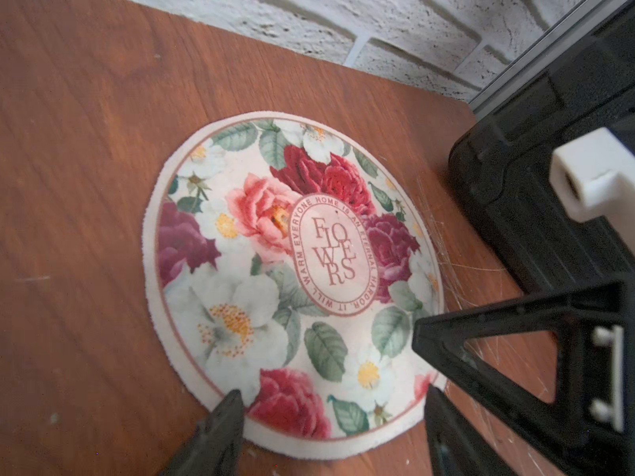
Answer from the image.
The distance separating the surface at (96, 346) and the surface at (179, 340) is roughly 0.024m.
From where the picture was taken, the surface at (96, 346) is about 0.092m away.
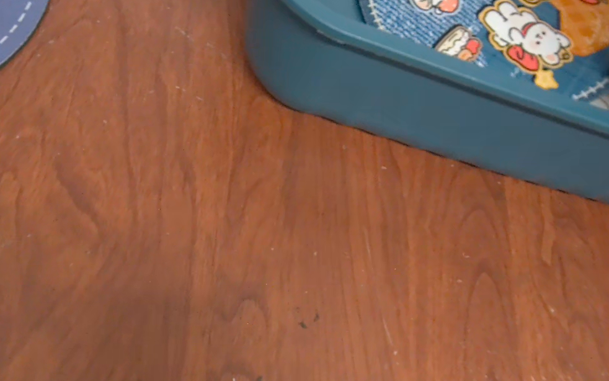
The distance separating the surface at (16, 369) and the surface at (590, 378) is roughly 0.290m.
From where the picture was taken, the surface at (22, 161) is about 0.182m away.
